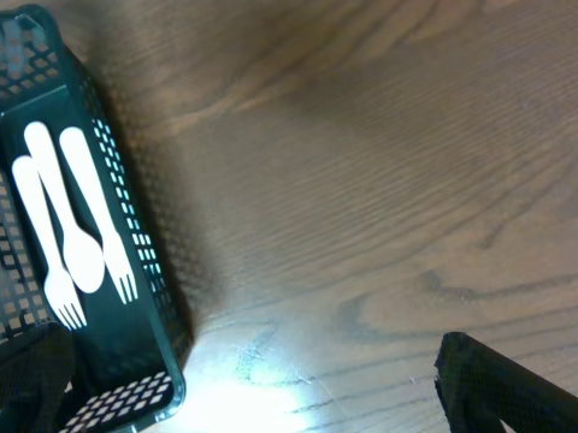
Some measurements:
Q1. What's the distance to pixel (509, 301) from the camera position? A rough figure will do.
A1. Close to 13 in.

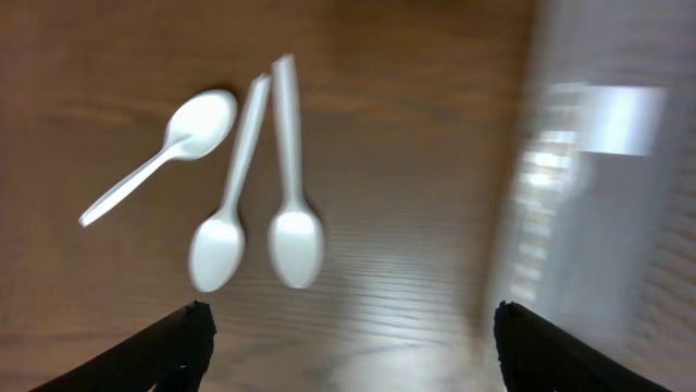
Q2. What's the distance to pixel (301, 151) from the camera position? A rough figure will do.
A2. Close to 10 in.

